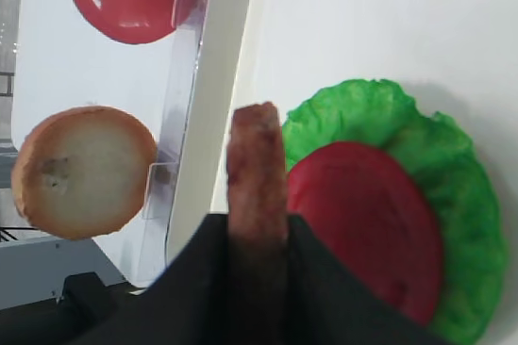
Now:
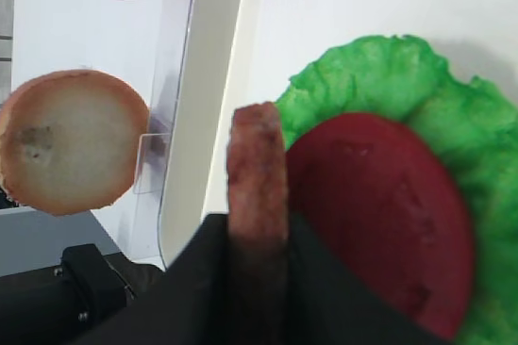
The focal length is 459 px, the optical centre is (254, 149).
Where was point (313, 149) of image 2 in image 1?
[309, 172]
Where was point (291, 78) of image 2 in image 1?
[288, 113]
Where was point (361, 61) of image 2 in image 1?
[347, 99]
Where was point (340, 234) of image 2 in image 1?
[333, 243]
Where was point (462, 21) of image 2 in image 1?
[427, 67]
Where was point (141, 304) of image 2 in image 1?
on the gripper
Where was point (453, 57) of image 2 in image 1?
[419, 97]
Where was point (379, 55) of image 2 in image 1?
[361, 94]
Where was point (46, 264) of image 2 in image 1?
[37, 297]
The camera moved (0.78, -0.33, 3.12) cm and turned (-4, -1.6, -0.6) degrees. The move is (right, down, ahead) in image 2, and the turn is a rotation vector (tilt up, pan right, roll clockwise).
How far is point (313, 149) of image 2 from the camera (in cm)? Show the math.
Match in image 1: (309, 172)
Lens distortion: small
Corrected for the turn = (309, 172) rotated by (4, 1.6, 0.6) degrees = (322, 141)
Parallax in x = 322 - 313 = 9 px, too small to triangulate
Estimated depth: about 16.7 cm
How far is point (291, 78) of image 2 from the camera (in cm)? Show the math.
Match in image 1: (288, 113)
Lens distortion: small
Corrected for the turn = (288, 113) rotated by (4, 1.6, 0.6) degrees = (302, 81)
Parallax in x = 302 - 291 = 11 px
Pixels from centre = 302 - 254 = 48 px
Depth = (focal length * move right - pixels from centre * move ahead) / parallax = (459 * 0.78 - 48 * 3.12) / 11 = (358.02 - 149.76) / 11 = 208.26 / 11 = 18.9 cm
